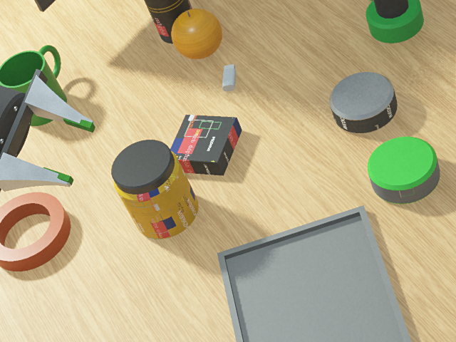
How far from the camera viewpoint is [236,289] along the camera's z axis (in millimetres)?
1355

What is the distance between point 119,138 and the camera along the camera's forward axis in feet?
5.214

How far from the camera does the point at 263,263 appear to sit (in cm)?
136.9

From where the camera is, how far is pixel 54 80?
163.9 cm

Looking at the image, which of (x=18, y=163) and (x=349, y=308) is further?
(x=349, y=308)

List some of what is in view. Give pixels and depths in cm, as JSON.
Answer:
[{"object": "can", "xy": [403, 169], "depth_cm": 136.0}, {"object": "plug", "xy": [229, 78], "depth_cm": 158.7}]

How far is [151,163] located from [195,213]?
100 millimetres

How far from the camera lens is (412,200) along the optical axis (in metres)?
1.361

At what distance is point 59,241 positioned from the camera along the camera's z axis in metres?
1.477

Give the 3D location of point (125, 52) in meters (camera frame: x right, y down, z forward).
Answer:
(-0.155, -0.179, 1.708)

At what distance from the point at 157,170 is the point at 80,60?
414mm

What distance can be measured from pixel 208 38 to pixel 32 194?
331mm

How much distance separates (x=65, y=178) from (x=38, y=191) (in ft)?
1.689

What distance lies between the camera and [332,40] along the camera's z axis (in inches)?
62.77

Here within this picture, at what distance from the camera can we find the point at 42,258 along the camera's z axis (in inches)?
57.82

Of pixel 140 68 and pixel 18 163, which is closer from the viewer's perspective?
pixel 18 163

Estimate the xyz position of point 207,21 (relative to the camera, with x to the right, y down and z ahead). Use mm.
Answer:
(-29, -212, 1606)
